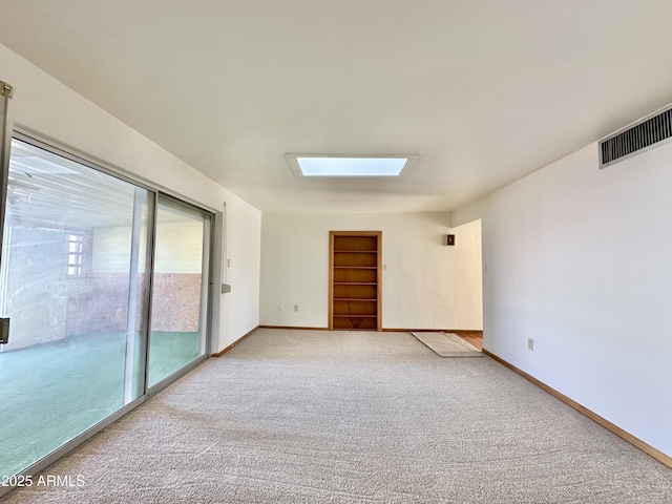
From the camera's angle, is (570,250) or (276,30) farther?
(570,250)

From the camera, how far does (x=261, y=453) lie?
1.82 metres

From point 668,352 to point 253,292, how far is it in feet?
16.1

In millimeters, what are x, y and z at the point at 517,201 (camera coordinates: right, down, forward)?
(2137, -601, 3346)

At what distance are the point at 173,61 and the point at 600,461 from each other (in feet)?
11.1

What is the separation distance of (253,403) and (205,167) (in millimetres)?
2391

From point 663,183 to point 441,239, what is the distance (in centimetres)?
354

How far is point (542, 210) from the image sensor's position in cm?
293

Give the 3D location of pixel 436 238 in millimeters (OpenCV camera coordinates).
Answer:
(1903, -249, 5383)

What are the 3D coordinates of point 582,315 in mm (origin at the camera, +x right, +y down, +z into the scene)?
(2115, 546, 2436)

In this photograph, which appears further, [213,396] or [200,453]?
[213,396]

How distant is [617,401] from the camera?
82.3 inches

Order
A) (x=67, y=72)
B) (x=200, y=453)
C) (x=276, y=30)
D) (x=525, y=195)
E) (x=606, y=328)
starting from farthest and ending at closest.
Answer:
(x=525, y=195)
(x=606, y=328)
(x=200, y=453)
(x=67, y=72)
(x=276, y=30)

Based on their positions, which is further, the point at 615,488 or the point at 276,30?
the point at 615,488

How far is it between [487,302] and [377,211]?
7.85ft

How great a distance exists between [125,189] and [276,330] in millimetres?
3639

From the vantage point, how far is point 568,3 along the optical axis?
1.08m

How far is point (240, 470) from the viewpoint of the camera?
5.44ft

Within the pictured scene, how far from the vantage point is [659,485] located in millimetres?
1592

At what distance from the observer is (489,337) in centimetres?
394

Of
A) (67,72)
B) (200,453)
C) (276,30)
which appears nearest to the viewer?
(276,30)

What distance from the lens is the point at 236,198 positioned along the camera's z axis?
14.0 feet

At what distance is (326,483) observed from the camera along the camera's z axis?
157 centimetres
